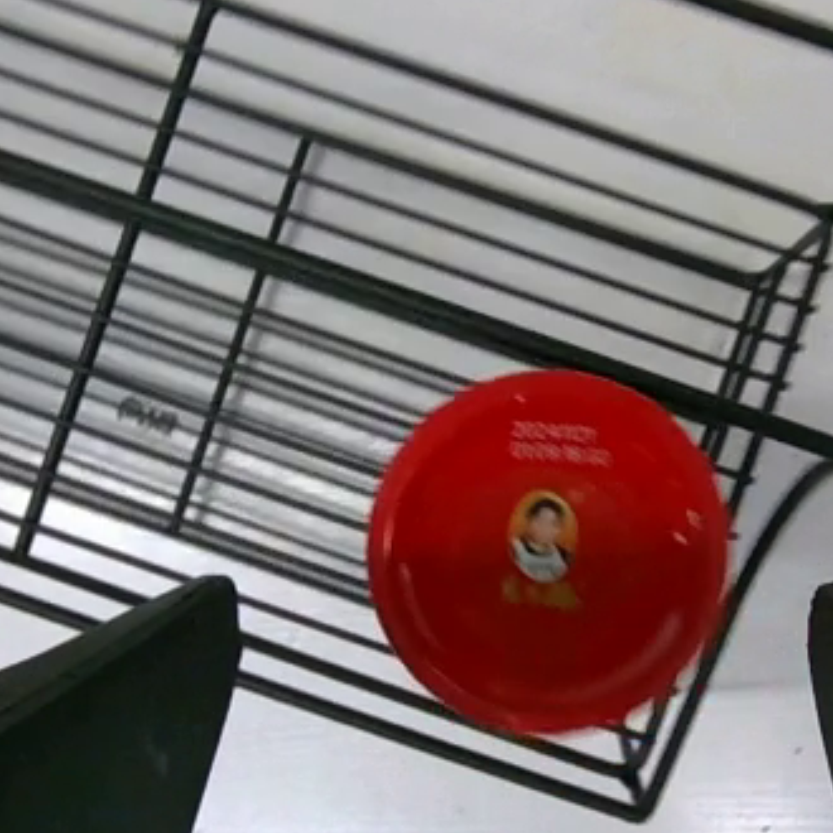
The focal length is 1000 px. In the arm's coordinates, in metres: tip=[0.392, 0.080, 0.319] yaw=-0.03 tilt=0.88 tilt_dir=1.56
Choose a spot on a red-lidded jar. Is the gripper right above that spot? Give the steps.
Red-lidded jar: at (546, 549)
Spot straight below the gripper: (529, 583)
Error right in the image ~ 0.003 m
Error up in the image ~ 0.006 m
Image right, in the arm's axes = (cos(yaw), sin(yaw)) = (cos(-0.03), sin(-0.03)) = (1.000, -0.030)
Image up, in the arm's axes = (-sin(yaw), cos(yaw)) = (0.030, 1.000)
Move = error right * image right + error up * image up = 0.003 * (1.000, -0.030) + 0.006 * (0.030, 1.000) = (0.003, 0.006) m
Target = tip + move = (0.392, 0.080) + (0.003, 0.006) = (0.395, 0.086) m
Length of the move = sqrt(0.003**2 + 0.006**2) = 0.007 m
Lined up (within 0.02 m)? 0.007 < 0.02, so yes
